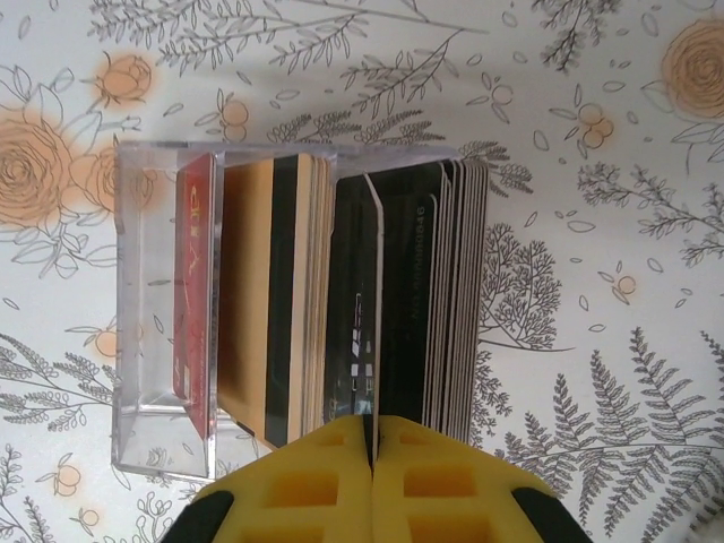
Checking the spot at (x=300, y=291) against the spot at (x=658, y=22), the farther from the camera turns out to be the spot at (x=658, y=22).
Seen from the camera, of the spot at (x=337, y=361) and the spot at (x=66, y=200) the further one is the spot at (x=66, y=200).
The spot at (x=472, y=65) sits 0.176 m from the camera.
The camera sees the spot at (x=249, y=197) at a depth of 0.132 m.
As the crow flies, the spot at (x=472, y=65) to the spot at (x=337, y=361) is 0.132 m.
The actual distance between the spot at (x=300, y=291) and the spot at (x=249, y=197) is close to 0.035 m.
The camera depth at the spot at (x=502, y=255) is 0.182 m.
